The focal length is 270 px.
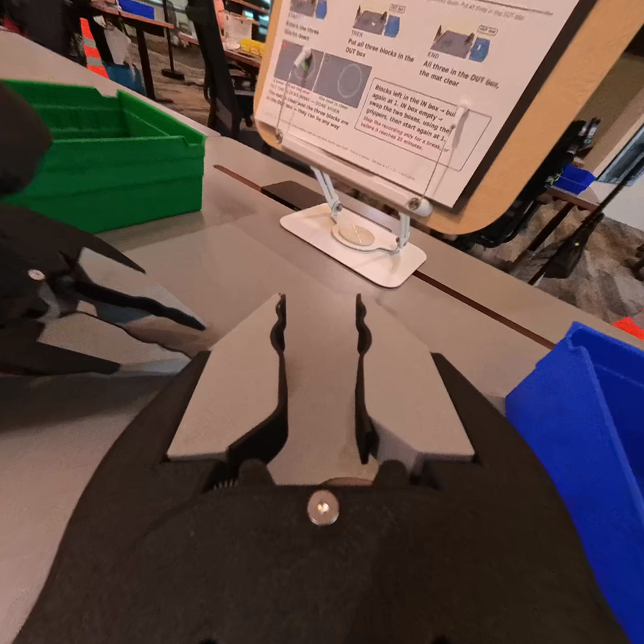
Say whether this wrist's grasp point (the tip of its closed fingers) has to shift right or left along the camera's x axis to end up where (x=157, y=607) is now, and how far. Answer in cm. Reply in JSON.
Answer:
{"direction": "left", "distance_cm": 2.3}

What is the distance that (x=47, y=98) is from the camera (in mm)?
360

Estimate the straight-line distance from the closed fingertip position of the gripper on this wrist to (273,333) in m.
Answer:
0.057

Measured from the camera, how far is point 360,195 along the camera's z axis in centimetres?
273.9

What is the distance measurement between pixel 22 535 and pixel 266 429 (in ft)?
0.605

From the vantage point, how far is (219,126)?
59.65 inches

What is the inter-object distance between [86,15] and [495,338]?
5269mm

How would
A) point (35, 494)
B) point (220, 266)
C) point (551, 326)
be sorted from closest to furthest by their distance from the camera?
point (35, 494) → point (220, 266) → point (551, 326)

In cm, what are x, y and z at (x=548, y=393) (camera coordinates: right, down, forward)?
(18.5, 5.9, 22.0)

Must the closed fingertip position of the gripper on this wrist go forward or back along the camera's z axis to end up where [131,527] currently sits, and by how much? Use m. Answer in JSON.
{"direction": "back", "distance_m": 0.102}

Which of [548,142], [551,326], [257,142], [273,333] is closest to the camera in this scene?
[273,333]

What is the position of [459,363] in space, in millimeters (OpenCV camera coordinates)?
(158, 48, 310)

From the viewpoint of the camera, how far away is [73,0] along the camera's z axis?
2.783 m

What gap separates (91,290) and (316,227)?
1.130 ft

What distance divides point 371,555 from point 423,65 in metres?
0.363

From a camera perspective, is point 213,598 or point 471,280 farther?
point 471,280

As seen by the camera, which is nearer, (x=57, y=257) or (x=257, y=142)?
(x=57, y=257)

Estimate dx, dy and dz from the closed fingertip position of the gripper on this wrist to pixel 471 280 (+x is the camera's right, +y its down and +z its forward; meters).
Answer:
(0.253, -0.056, 0.305)

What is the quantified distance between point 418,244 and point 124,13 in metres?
4.478

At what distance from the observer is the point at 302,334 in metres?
0.287

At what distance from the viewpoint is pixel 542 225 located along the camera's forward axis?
343.8 centimetres

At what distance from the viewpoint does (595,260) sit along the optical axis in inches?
122.43

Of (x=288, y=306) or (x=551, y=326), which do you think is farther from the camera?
(x=551, y=326)

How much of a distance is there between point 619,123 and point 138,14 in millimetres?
7181

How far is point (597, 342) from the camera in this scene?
0.227 meters

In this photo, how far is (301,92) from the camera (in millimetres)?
319

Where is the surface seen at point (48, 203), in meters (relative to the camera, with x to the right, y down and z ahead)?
(-0.271, -0.118, 0.268)
